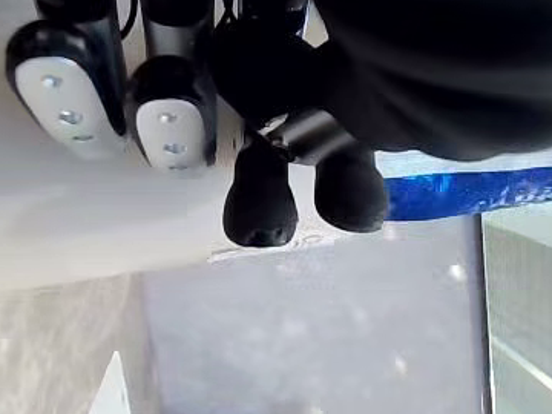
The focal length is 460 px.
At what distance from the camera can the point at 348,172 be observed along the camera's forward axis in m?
0.113

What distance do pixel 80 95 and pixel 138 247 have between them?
0.180ft

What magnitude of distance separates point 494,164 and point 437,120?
10.9 centimetres

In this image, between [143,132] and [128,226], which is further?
[128,226]

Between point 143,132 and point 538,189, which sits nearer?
point 143,132

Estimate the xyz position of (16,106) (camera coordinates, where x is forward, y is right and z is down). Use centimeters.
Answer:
(13.0, -7.6, -2.9)

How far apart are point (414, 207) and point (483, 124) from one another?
10.1 cm

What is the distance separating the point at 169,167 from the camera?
11.8 centimetres

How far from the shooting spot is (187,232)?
0.140 m

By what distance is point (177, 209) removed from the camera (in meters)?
0.137

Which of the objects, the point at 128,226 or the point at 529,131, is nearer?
the point at 529,131

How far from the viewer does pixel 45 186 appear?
0.423 ft

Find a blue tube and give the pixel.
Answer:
(512, 184)

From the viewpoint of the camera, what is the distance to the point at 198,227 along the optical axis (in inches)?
5.50

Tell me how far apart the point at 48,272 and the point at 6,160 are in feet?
0.115

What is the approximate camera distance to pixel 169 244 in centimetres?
13.9

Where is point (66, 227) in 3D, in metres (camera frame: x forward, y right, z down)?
(0.130, -0.060, 0.006)

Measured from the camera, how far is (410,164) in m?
0.153
